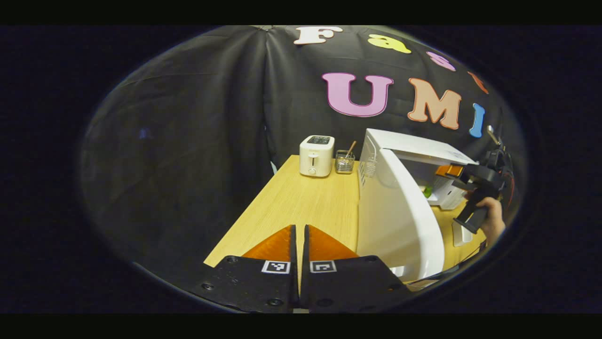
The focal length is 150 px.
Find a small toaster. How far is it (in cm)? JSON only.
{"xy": [316, 147], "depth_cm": 54.7}
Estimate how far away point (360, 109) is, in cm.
61.5
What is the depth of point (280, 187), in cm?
56.5
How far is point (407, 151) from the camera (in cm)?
31.6
